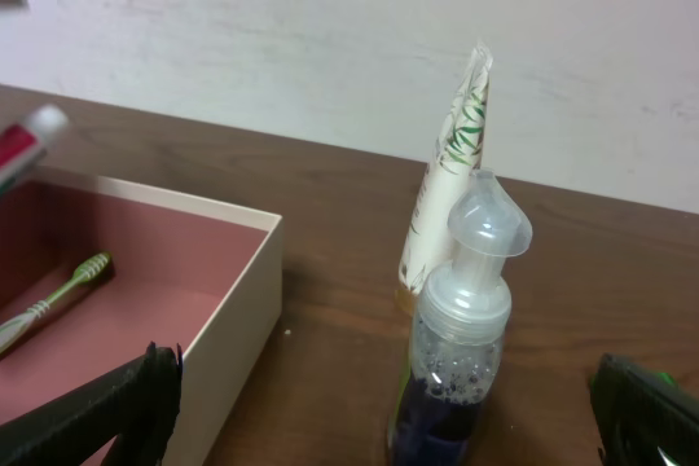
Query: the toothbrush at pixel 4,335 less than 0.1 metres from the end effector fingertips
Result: Nope
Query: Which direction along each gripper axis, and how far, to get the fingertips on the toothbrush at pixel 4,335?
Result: Left: 0.236 metres / down: 0.095 metres / forward: 0.134 metres
